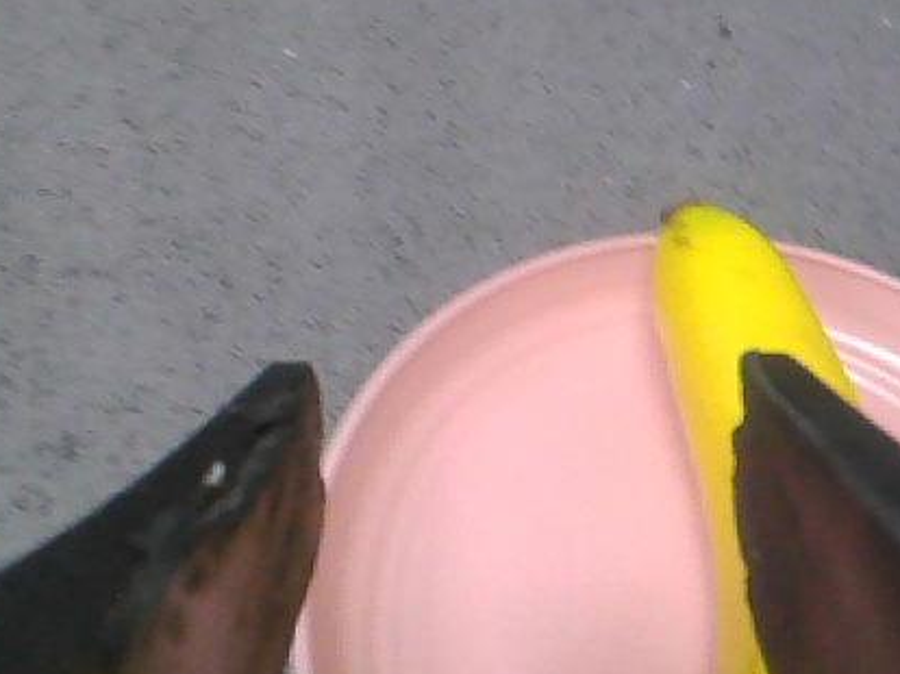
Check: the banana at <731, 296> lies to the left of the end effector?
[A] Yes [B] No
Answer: B
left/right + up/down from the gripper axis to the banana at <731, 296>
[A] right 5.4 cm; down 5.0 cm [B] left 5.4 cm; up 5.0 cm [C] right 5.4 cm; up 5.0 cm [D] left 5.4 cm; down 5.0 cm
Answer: A
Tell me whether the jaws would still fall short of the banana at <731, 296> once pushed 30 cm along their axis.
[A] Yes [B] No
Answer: B
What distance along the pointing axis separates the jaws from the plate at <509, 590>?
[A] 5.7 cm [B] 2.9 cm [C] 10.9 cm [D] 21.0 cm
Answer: C
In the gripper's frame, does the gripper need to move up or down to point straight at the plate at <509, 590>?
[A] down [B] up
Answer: A
